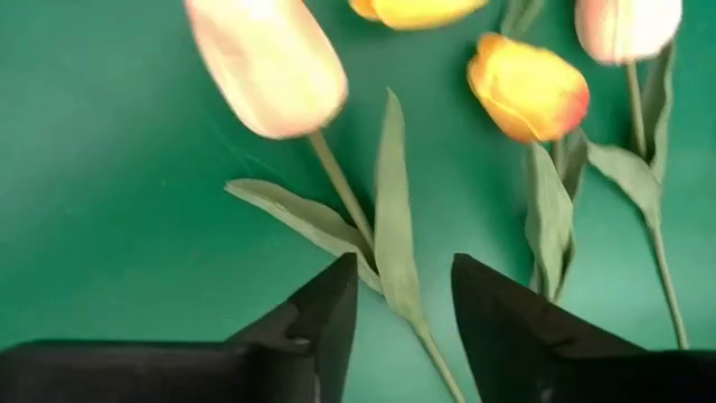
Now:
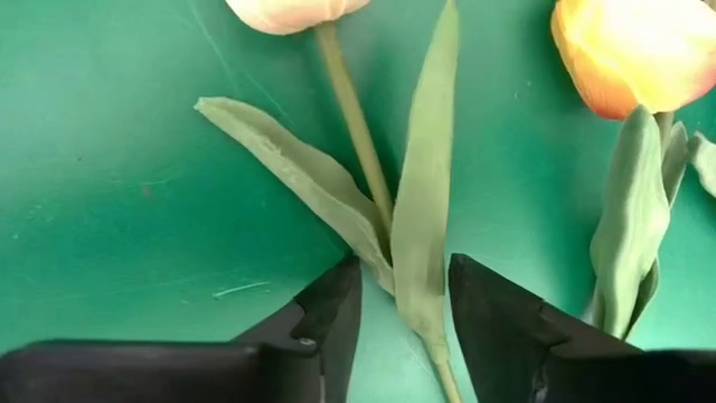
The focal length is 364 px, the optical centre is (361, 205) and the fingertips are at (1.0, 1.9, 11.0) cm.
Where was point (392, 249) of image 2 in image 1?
[377, 263]
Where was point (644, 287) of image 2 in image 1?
[567, 255]
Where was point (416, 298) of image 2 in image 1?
[400, 294]
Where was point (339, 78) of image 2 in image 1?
[325, 157]
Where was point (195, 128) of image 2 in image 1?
[224, 201]
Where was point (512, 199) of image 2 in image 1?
[462, 198]
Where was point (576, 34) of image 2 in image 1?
[484, 92]
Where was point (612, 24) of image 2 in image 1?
[507, 83]
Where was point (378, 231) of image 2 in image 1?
[365, 252]
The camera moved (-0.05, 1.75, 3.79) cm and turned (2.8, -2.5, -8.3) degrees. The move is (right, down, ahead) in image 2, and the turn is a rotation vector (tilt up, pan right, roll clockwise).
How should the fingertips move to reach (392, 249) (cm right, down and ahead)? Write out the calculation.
Same point in image 1: (377, 263)
Lens distortion: small
With the camera's turn undone = (377, 263) rotated by (-2.8, 2.5, 8.3) degrees = (383, 284)
Parallax in y = 284 - 249 = 35 px
Pixels from centre = 284 - 205 = 79 px
Depth = (focal length * move down - pixels from centre * move ahead) / parallax = (364 * 1.75 - 79 * 3.79) / 35 = (637 - 299.41) / 35 = 337.59 / 35 = 9.6 cm
Right of the camera = (x - centre x) * depth / focal length = (392 - 361) * 9.6 / 364 = 0.8 cm
Down from the camera = (y - centre y) * depth / focal length = (249 - 205) * 9.6 / 364 = 1.2 cm
From the fingertips = (right, down, depth) - fingertips = (0.8, 1.2, 9.6) - (1.0, 1.9, 11.0) = (-0.2, -0.7, -1.4) cm
Is that point where the fingertips would close? maybe
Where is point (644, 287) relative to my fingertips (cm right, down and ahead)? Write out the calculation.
Same point in image 1: (567, 255)
Lens distortion: small
With the camera's turn undone = (567, 255) rotated by (-2.8, 2.5, 8.3) degrees = (580, 306)
Parallax in x = 580 - 644 = -64 px
Pixels from centre = 580 - 361 = 219 px
Depth = (focal length * move right - pixels from centre * move ahead) / parallax = (364 * (-0.05) - 219 * 3.79) / (-64) = (-18.2 - 830.01) / (-64) = -848.21 / (-64) = 13.3 cm
Right of the camera = (x - centre x) * depth / focal length = (644 - 361) * 13.3 / 364 = 10.3 cm
Down from the camera = (y - centre y) * depth / focal length = (287 - 205) * 13.3 / 364 = 3.0 cm
From the fingertips = (right, down, depth) - fingertips = (10.3, 3.0, 13.3) - (1.0, 1.9, 11.0) = (9.3, 1.1, 2.3) cm
Is that point where the fingertips would close? no
